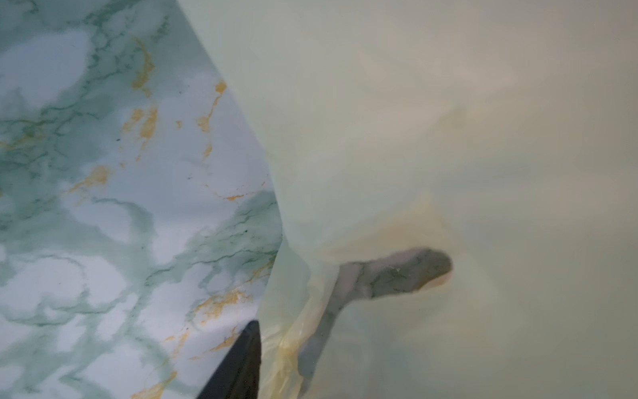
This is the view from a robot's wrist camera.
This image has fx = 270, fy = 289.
Question: Work out how far pixel [56, 188] is from the camera's viewpoint.
Answer: 0.12 m

Question: Ranking pixel [70, 166] and pixel [234, 318] by distance from the camera, which comes out farther?
Answer: pixel [234, 318]

Question: Give me the range from the camera to pixel [185, 345].
Answer: 0.15 m

Question: How much more remote from the camera is pixel [179, 367] than pixel [30, 194]?
Answer: 0.03 m

Question: Has pixel [270, 190] got more than 0.1 m of space between it and the camera? Yes or no?
Answer: yes

Question: Could you tell me how far apart pixel [185, 345] and pixel [270, 190] really are?
Answer: 0.09 m

